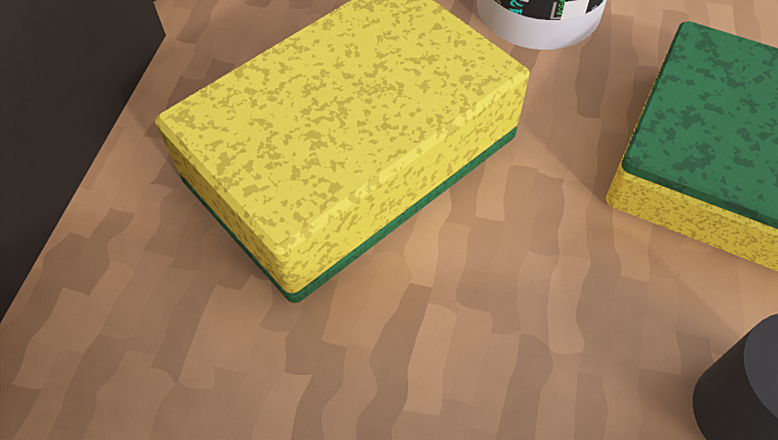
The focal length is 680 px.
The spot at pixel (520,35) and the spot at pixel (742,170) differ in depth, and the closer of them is the spot at pixel (742,170).
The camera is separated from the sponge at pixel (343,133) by 8.1 in.
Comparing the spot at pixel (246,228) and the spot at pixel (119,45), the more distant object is the spot at pixel (119,45).
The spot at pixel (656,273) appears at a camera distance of 8.5 in.
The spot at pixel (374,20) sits 9.1 in from the camera.
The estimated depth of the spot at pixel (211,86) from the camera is 8.5 in.
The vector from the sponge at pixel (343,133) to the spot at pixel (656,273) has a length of 4.3 in.
